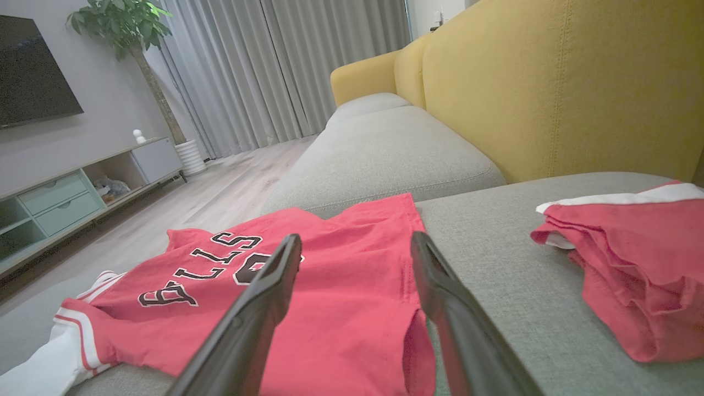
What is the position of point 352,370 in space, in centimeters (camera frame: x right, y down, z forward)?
(0.0, 9.7, 17.5)

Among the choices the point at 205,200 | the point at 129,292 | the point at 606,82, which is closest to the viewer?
the point at 129,292

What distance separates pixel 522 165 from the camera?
550 mm

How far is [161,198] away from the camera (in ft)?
7.920

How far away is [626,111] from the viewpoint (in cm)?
42.0

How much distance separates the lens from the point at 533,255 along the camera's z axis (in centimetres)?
23.7

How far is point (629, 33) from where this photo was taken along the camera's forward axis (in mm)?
371

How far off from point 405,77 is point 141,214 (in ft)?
7.439

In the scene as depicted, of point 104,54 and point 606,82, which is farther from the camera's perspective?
point 104,54

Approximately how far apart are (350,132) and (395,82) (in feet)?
5.687

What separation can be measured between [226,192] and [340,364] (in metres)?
2.144

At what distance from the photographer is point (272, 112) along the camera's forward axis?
3453 mm

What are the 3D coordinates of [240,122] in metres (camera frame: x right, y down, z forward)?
(-1.462, -1.276, 3.517)

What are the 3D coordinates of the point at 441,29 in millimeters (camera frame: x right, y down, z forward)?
(357, -759, 1064)

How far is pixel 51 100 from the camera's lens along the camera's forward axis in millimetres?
1865

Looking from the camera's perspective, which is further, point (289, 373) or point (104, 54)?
point (104, 54)

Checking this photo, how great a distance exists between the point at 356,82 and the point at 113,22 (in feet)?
7.198

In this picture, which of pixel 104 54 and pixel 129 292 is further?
pixel 104 54

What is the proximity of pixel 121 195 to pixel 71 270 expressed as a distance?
2.923 feet

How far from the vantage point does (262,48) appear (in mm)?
3126

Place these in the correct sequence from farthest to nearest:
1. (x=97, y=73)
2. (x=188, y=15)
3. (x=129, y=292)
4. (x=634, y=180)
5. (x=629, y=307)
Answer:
(x=188, y=15), (x=97, y=73), (x=634, y=180), (x=129, y=292), (x=629, y=307)

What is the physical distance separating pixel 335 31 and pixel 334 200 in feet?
10.607

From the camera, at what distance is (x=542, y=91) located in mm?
458
